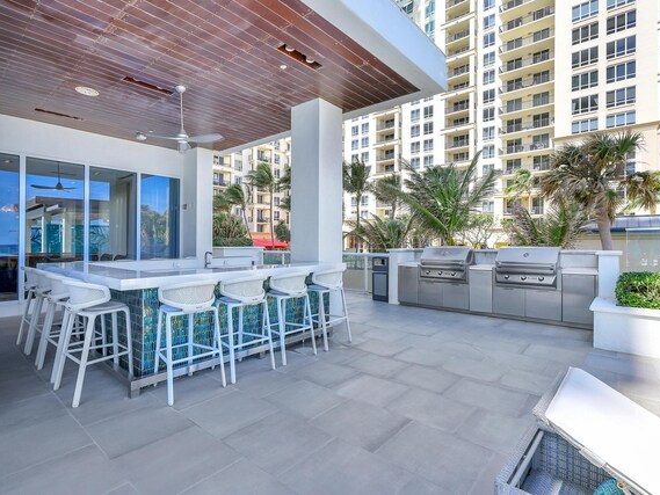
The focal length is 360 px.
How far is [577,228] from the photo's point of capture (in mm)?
7775

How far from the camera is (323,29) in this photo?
3.50 meters

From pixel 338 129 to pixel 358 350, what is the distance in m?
3.26

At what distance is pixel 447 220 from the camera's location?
7.30 metres

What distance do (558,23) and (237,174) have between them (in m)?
27.9

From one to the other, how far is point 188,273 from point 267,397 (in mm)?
1408

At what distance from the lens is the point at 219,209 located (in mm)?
24397

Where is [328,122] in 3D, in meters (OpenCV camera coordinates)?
(-0.02, -1.85, 5.25)

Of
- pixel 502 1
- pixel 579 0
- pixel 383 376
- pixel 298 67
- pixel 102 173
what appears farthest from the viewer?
pixel 502 1

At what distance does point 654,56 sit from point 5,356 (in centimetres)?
3082

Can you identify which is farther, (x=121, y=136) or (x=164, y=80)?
(x=121, y=136)

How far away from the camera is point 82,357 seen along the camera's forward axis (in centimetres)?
268

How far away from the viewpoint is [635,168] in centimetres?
2164

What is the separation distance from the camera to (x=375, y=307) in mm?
6822

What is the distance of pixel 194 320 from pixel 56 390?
4.08ft

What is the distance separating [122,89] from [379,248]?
8344 mm

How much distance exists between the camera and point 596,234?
11821 mm

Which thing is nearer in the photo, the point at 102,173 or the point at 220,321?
the point at 220,321

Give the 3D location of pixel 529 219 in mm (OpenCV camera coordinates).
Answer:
(4592, -640, 8428)

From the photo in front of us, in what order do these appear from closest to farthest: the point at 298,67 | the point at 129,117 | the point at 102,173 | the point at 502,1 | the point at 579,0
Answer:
1. the point at 298,67
2. the point at 129,117
3. the point at 102,173
4. the point at 579,0
5. the point at 502,1

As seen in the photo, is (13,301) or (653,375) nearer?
(653,375)

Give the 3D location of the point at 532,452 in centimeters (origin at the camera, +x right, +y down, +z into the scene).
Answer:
(67, 68, 120)

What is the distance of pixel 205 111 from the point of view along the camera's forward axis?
5612 mm
